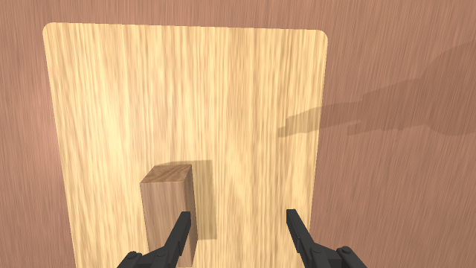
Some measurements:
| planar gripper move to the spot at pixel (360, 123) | Right: 16.3 cm; up: 4.0 cm |
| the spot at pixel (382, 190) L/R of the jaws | Right |
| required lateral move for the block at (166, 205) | Left |
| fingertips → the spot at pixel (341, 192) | 23.3 cm |
